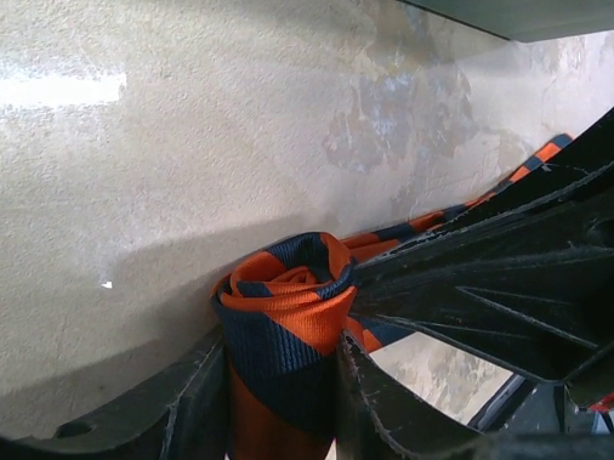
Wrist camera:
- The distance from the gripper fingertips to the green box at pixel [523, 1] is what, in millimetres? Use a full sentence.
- The green box is located 182mm from the end effector's fingertips.
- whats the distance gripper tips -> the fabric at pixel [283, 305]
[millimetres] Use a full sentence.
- The Euclidean distance from the gripper fingertips to the fabric is 33mm.
